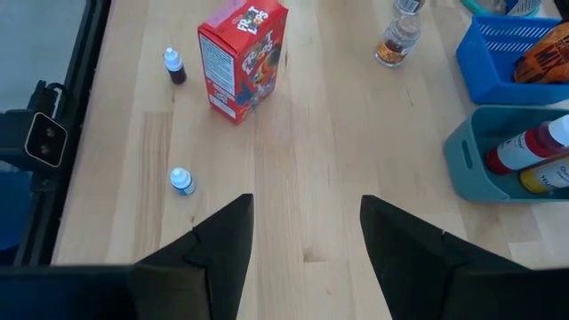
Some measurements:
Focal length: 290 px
(1) If I widen the canvas only on the side opposite where the yellow-orange bottle at (x=544, y=179) lies relative to the gripper, do I extend the right or left edge?
Solution: left
(2) If the image were rotated by four quarter turns, would the red-lidded jar at (x=540, y=143) sit on the left or right?
Solution: right
